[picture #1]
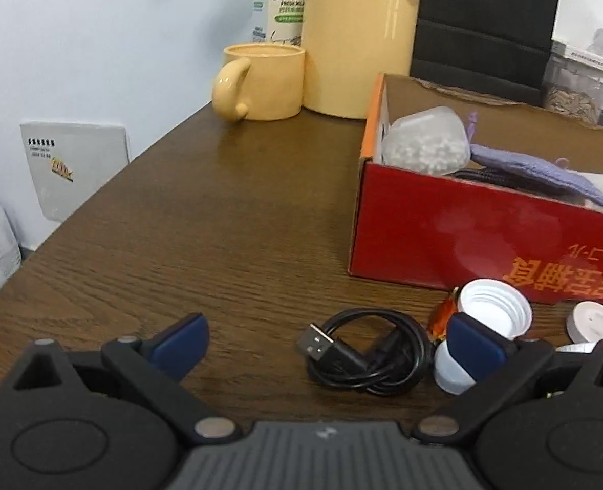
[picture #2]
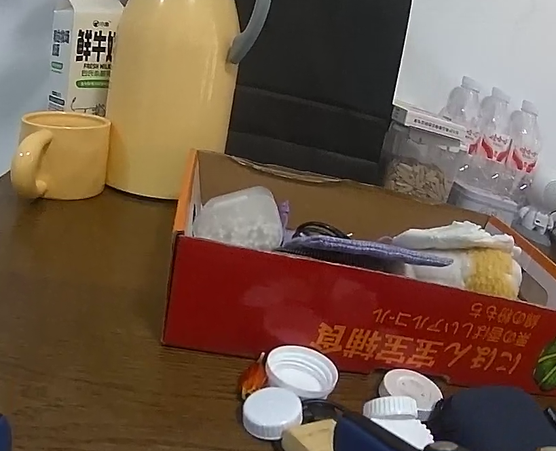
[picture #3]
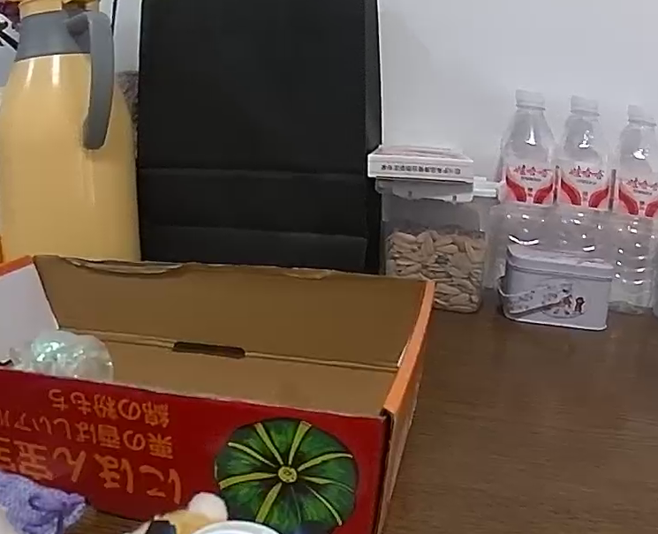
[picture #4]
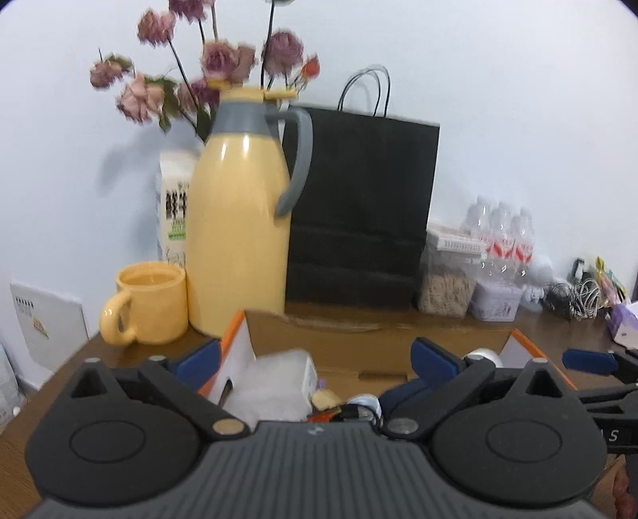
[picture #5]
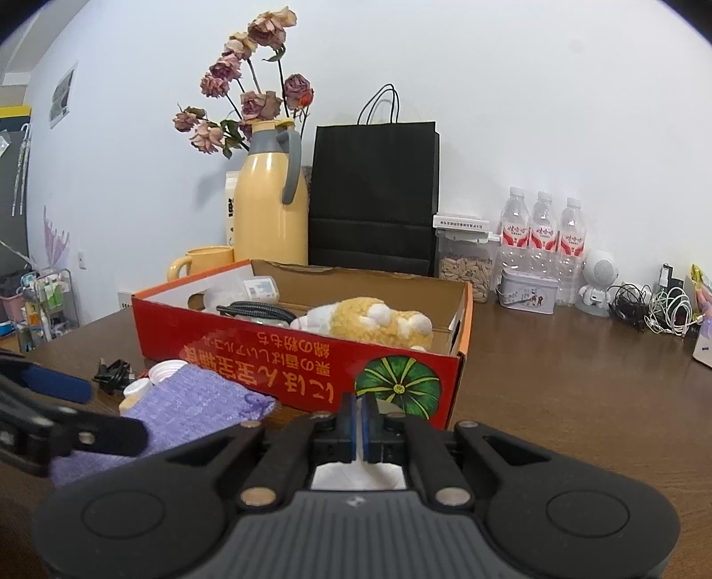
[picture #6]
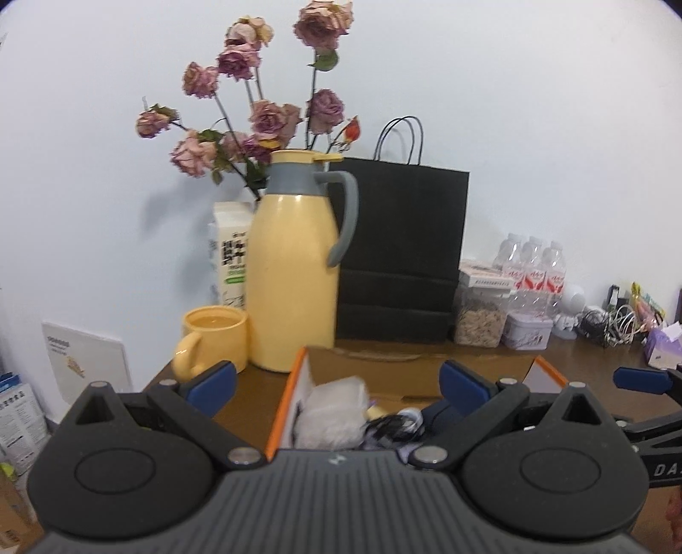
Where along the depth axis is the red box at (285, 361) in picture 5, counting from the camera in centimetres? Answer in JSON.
{"estimate_cm": 23.9}
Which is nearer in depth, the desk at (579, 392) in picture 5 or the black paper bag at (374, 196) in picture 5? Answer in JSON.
{"estimate": "desk"}
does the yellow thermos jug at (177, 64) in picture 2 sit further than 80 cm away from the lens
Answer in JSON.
{"estimate": false}
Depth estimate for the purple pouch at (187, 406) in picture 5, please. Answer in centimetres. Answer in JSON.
{"estimate_cm": 18.6}
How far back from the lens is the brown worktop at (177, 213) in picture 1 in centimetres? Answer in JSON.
{"estimate_cm": 25.9}
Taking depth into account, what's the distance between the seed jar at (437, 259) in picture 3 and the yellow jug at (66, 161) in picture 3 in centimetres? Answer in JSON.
{"estimate_cm": 35.7}
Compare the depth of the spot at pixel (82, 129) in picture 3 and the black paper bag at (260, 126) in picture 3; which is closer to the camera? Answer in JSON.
{"estimate": "spot at pixel (82, 129) in picture 3"}
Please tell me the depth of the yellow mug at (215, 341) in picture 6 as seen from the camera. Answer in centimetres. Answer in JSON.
{"estimate_cm": 39.5}
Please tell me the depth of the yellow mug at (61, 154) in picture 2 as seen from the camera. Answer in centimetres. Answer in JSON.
{"estimate_cm": 45.7}
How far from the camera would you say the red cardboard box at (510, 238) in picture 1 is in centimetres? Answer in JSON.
{"estimate_cm": 17.2}
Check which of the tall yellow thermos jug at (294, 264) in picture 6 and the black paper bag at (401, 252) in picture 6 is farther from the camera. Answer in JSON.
{"estimate": "black paper bag"}
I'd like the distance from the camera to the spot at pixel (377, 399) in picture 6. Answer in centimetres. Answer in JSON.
{"estimate_cm": 39.3}
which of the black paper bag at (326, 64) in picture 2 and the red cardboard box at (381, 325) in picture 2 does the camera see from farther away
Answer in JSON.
{"estimate": "black paper bag"}
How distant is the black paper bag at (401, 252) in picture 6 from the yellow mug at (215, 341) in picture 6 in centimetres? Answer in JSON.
{"estimate_cm": 34.5}
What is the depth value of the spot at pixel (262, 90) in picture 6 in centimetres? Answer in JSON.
{"estimate_cm": 58.1}
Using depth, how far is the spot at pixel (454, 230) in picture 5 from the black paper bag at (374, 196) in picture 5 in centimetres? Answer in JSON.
{"estimate_cm": 17.1}
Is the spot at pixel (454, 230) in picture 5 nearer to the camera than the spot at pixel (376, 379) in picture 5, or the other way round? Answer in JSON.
{"estimate": "spot at pixel (376, 379) in picture 5"}
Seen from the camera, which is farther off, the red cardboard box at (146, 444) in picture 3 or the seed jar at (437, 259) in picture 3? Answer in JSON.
{"estimate": "seed jar"}
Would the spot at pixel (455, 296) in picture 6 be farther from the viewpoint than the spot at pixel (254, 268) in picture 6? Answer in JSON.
{"estimate": true}
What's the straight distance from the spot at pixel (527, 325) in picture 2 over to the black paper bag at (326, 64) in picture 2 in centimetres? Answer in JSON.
{"estimate_cm": 45.7}
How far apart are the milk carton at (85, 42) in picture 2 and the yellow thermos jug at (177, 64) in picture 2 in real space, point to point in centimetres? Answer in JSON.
{"estimate_cm": 14.1}
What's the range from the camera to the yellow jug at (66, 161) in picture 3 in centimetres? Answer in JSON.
{"estimate_cm": 55.7}
